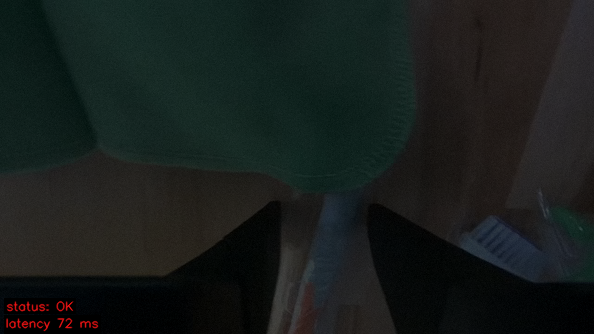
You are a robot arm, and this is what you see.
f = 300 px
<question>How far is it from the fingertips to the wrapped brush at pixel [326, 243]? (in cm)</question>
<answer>0.8 cm</answer>
